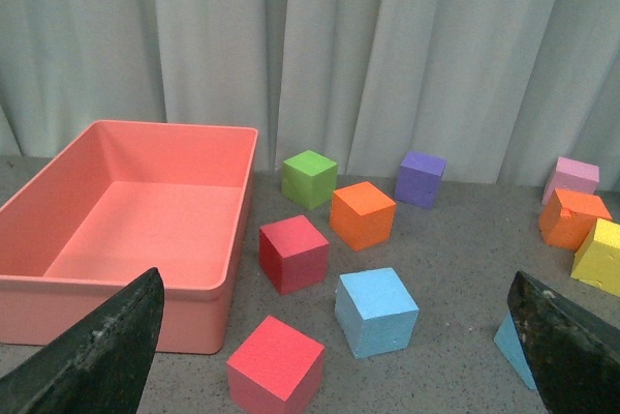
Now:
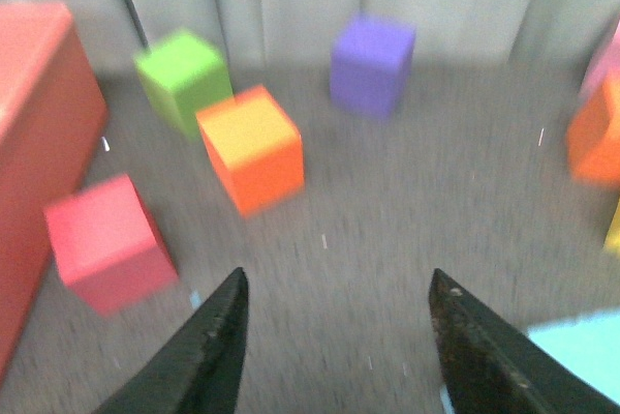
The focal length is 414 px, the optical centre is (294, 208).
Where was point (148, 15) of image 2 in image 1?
[289, 137]
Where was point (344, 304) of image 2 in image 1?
[428, 297]
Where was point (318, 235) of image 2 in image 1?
[403, 264]
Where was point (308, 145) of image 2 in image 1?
hidden
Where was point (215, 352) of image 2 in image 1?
on the gripper
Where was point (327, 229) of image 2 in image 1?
[407, 261]
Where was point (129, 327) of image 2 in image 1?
[305, 300]
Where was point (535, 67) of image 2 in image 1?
[515, 186]
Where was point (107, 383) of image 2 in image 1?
[300, 326]
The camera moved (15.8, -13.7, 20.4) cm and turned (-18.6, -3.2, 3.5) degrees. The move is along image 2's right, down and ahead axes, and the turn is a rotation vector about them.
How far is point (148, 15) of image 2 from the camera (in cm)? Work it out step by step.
Same point in image 1: (289, 137)
Lens distortion: small
Without the rotation = (289, 137) rotated by (18.6, 3.2, -3.5) degrees = (304, -15)
Shift in x = 304 - 148 = 156 px
Pixels from centre = 304 - 294 = 10 px
Depth = (focal length · move right - pixels from centre · move ahead) / shift = (414 · 15.8 - 10 · 20.4) / 156 = (6541.2 - 204) / 156 = 6337.2 / 156 = 40.6 cm
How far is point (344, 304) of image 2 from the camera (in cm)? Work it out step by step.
Same point in image 1: (428, 297)
Lens distortion: small
Without the rotation = (428, 297) rotated by (18.6, 3.2, -3.5) degrees = (453, 152)
Shift in y = 152 - 304 = -152 px
Pixels from centre = 152 - 208 = -56 px
Depth = (focal length · move down - pixels from centre · move ahead) / shift = (414 · (-13.7) - (-56) · 20.4) / (-152) = (-5671.8 - (-1142.4)) / (-152) = -4529.4 / (-152) = 29.8 cm
